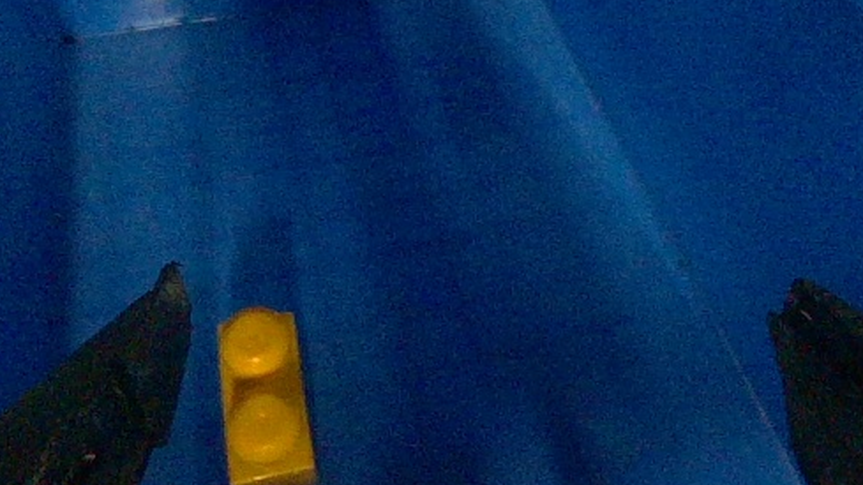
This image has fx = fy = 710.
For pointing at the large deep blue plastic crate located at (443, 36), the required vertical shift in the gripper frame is down.
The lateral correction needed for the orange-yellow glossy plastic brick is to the left.
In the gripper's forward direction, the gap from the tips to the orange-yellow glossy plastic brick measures 9cm.
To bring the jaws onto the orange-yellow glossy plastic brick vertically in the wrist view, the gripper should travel 15cm down.
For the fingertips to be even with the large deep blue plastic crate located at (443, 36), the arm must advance 36cm.
